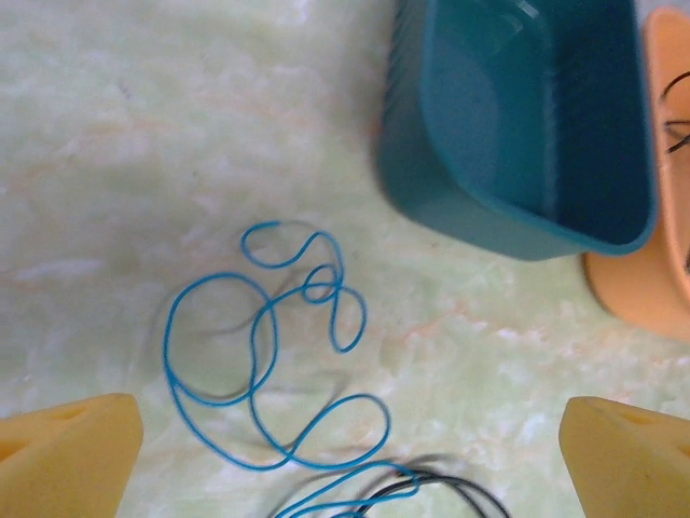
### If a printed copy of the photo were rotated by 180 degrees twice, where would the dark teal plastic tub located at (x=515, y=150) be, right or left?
right

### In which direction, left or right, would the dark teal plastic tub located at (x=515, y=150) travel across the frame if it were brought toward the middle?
left

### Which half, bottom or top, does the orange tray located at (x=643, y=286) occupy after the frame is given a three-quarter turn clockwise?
top

